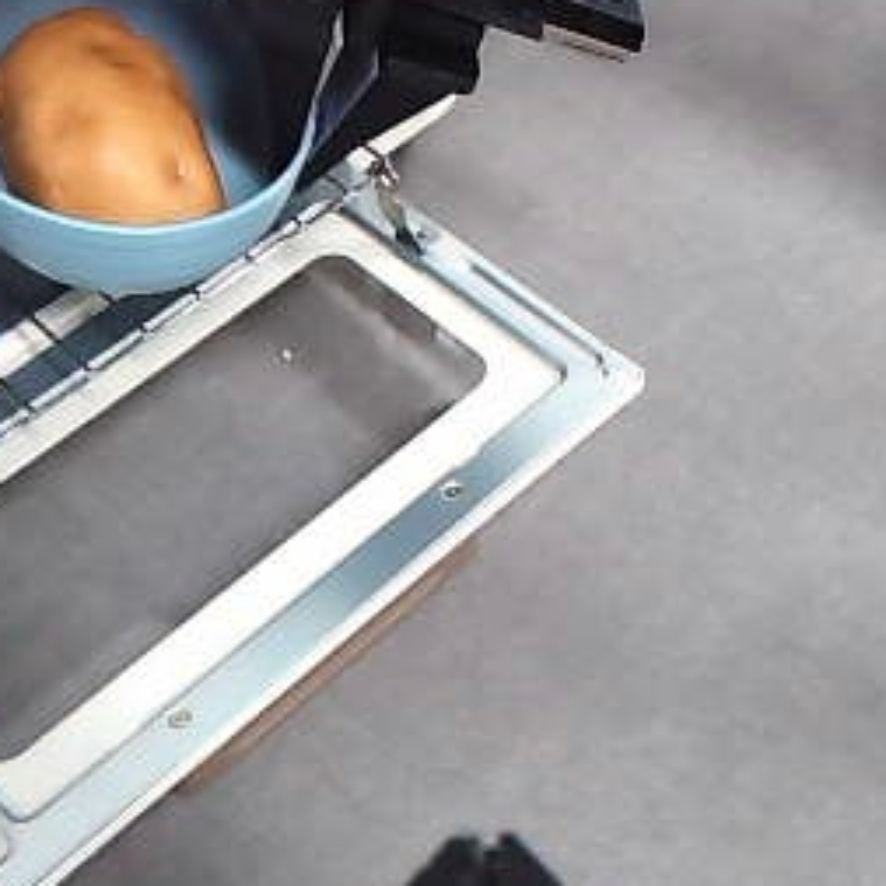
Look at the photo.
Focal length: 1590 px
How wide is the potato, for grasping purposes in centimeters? 6.5cm
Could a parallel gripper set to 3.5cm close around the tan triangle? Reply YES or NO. Can't see any tan triangle
